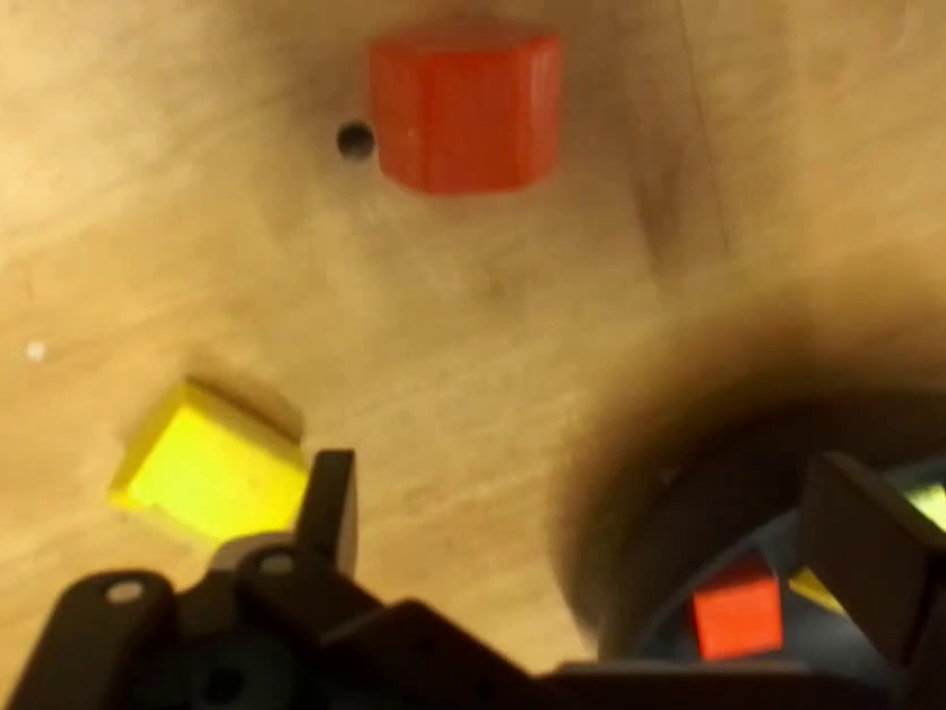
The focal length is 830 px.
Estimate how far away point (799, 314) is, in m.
0.24
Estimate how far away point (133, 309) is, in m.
0.21
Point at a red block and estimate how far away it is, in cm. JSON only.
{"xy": [738, 600], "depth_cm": 26.1}
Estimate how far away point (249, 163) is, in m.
0.20
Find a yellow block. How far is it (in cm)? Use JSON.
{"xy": [211, 476], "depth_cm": 20.9}
